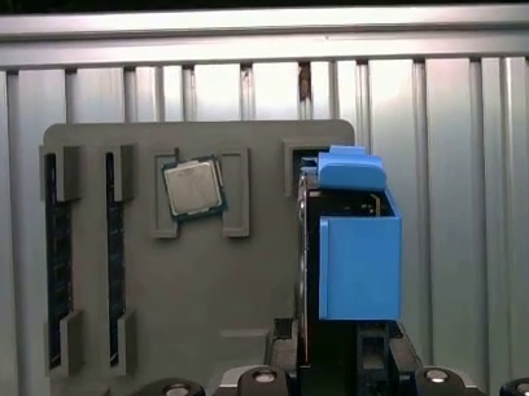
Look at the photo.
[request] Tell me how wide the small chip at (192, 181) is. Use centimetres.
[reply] I'd put it at 3.6 cm.
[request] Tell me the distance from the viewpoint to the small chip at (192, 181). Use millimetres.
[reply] The camera is 331 mm from the small chip at (192, 181).
